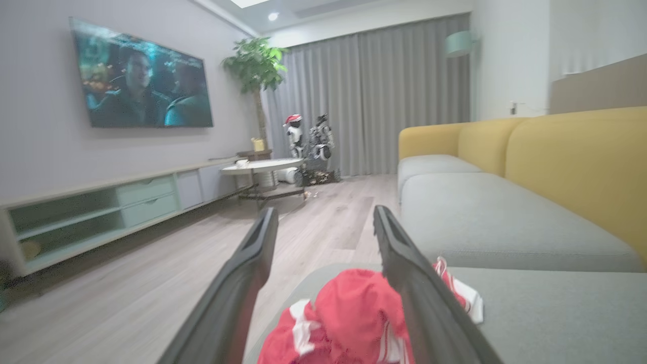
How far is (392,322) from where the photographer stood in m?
0.257

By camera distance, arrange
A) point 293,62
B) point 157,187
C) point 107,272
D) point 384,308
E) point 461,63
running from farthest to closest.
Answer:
point 293,62 → point 461,63 → point 157,187 → point 107,272 → point 384,308

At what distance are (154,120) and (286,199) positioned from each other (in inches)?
55.62

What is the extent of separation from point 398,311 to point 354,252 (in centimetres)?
116.1

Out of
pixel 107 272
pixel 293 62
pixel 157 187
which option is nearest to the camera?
pixel 107 272

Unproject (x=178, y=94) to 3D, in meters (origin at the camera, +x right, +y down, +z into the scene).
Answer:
(-1.374, -0.934, 2.310)

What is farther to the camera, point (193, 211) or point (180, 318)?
point (193, 211)

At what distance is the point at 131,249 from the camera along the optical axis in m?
1.740

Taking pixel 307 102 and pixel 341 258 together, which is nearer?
pixel 341 258

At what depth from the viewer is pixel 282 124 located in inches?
160.51

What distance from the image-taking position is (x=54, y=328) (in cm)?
94.8

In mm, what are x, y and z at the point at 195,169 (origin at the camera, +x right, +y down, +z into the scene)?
(-1123, -212, 2164)

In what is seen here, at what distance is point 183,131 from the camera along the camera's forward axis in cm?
242.5

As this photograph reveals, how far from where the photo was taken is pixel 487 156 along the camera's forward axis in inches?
68.80

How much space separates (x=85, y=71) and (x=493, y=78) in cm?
343.1

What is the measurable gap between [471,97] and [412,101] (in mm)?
737

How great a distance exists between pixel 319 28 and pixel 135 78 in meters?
2.637

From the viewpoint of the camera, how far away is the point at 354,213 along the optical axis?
6.848 ft

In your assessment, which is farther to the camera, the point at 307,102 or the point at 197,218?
the point at 307,102

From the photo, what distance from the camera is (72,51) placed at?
153.8 cm

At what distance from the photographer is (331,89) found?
12.313 ft

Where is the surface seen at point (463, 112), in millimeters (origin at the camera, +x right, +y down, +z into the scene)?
(1907, -1102, 3336)

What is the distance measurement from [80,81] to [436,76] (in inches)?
146.72
